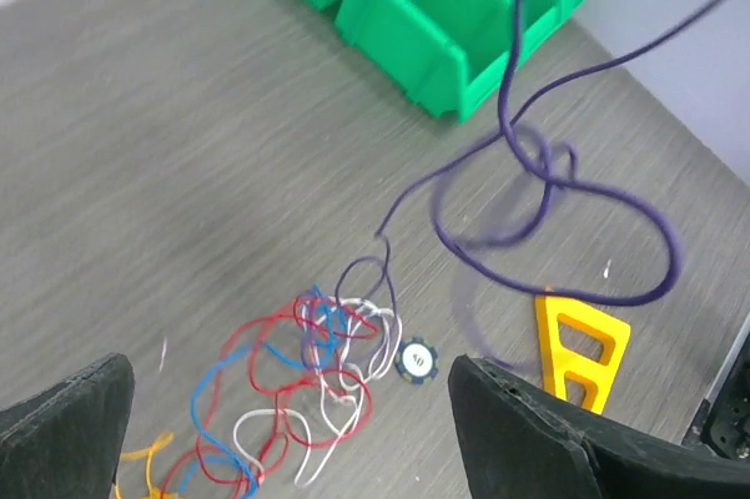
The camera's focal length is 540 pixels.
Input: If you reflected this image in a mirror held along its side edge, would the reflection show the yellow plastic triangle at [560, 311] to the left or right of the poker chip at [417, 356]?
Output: left
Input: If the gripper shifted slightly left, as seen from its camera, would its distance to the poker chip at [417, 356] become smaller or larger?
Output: larger
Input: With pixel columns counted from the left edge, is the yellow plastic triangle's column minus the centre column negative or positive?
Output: positive
